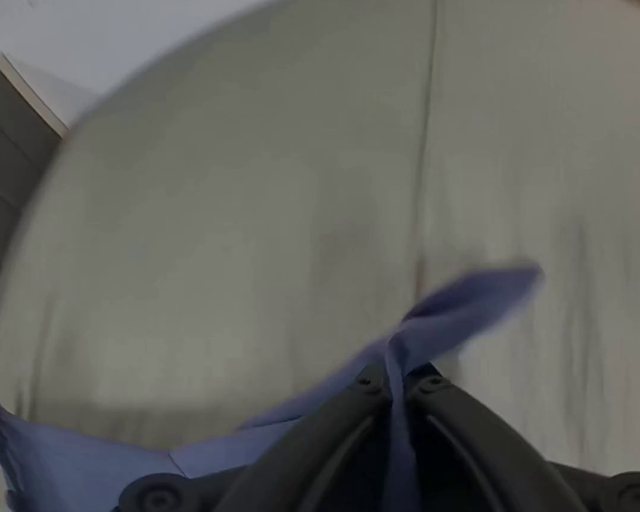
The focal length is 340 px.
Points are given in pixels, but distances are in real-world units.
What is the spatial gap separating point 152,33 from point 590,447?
1.059 meters

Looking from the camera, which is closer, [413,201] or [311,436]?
[311,436]

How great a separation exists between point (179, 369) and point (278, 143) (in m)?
0.226

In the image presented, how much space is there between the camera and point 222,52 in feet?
1.789

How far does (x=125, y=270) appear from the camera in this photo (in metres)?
0.348

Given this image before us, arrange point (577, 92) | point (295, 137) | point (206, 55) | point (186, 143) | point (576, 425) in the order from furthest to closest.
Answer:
point (206, 55), point (186, 143), point (295, 137), point (577, 92), point (576, 425)

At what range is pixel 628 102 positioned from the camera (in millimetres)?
186

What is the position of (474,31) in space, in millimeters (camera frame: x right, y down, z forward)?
(167, -259, 300)

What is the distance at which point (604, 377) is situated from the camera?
0.133 meters

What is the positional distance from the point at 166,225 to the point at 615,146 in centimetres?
42.7

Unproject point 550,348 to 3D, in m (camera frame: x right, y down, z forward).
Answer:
(0.126, 0.056, 0.155)

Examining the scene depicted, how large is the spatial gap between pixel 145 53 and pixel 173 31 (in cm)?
11.3

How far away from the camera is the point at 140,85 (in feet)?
2.252

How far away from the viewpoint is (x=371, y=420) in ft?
0.264

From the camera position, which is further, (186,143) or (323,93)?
(186,143)

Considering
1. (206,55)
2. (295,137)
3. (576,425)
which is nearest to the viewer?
(576,425)

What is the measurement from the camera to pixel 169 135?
0.451 metres

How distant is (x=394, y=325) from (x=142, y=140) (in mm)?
502

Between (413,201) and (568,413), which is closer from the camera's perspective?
(568,413)

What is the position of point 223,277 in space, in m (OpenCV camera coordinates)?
(-0.080, 0.018, 0.277)

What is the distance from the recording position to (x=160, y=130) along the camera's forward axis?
0.477m

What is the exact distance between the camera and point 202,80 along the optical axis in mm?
509

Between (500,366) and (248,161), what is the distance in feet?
0.949
